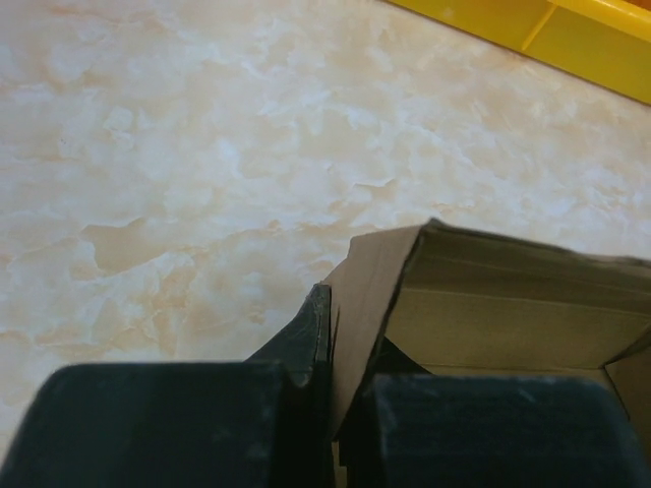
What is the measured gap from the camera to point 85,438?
1.20 inches

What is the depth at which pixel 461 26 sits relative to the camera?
305 millimetres

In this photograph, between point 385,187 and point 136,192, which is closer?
point 136,192

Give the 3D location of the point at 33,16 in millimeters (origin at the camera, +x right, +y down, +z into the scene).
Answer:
(-185, -142, 245)

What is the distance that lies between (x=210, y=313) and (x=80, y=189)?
0.322ft

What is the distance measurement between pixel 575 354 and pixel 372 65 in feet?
0.73

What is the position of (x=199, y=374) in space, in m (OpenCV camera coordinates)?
(-0.011, 0.011, 0.034)

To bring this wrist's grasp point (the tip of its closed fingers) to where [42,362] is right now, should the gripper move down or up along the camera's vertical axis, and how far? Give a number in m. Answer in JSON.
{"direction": "down", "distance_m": 0.035}

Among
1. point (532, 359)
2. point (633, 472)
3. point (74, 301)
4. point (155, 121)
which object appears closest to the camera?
point (633, 472)

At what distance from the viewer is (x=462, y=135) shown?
0.27m

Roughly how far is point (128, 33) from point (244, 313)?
0.20m

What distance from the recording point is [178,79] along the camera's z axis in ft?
0.81

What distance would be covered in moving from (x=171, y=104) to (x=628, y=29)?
0.982ft

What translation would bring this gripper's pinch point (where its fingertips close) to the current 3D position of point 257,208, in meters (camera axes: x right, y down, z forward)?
(-0.042, -0.039, 0.076)

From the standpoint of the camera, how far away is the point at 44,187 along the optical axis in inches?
8.19

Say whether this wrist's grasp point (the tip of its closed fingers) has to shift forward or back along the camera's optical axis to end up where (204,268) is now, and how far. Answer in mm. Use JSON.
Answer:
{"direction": "forward", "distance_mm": 59}

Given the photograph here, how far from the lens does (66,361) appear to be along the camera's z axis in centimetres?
18.5

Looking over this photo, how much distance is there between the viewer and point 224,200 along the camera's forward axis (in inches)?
8.80

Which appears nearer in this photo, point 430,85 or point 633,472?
point 633,472

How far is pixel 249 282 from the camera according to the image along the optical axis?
210 mm

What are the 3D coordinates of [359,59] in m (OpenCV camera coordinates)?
(0.021, -0.132, 0.281)

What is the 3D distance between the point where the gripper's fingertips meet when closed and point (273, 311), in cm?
6.7

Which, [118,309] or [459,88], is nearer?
[118,309]

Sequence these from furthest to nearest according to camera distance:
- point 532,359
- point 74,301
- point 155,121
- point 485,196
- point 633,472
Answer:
1. point 485,196
2. point 155,121
3. point 532,359
4. point 74,301
5. point 633,472

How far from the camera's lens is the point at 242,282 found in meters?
0.21

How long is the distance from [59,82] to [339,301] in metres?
0.23

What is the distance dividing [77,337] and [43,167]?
0.316ft
